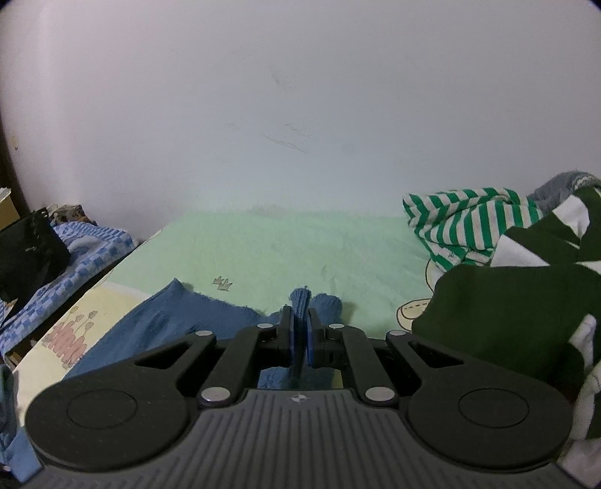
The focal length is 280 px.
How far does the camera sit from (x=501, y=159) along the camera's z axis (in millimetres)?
275

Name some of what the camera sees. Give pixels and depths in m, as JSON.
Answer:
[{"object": "dark green garment", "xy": [507, 309], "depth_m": 0.142}, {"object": "bed", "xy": [263, 248], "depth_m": 0.387}, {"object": "striped shirt", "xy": [470, 221], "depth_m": 0.247}]

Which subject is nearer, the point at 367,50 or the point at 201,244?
the point at 367,50

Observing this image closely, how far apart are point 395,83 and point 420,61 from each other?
44 millimetres

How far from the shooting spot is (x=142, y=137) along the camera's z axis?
19.75 inches

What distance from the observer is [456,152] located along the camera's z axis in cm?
30.0

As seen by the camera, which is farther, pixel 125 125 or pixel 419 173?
pixel 125 125

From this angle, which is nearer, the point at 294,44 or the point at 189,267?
the point at 294,44

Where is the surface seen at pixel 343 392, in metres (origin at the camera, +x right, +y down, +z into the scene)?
(0.010, 0.036, 0.059)

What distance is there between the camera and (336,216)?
1.367ft

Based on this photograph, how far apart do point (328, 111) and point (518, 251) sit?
286 millimetres

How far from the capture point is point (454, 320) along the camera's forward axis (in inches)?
6.84

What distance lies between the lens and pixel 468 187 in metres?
0.316

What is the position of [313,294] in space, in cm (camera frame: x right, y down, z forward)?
(1.4, 5.5, 29.6)

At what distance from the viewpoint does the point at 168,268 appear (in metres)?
0.386

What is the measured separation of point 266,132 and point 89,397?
40.8cm

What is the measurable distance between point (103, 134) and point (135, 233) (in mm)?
296

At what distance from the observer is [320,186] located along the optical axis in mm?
412
